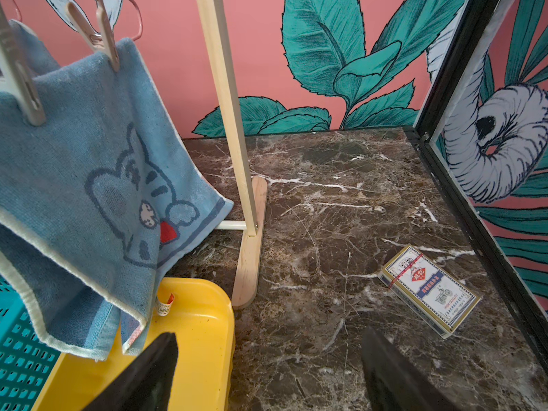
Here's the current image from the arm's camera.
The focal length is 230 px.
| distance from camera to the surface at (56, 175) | 163 millimetres |
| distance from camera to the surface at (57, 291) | 187 millimetres |
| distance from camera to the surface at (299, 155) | 471 millimetres |
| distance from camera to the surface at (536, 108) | 335 millimetres |
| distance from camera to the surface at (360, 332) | 263 millimetres |
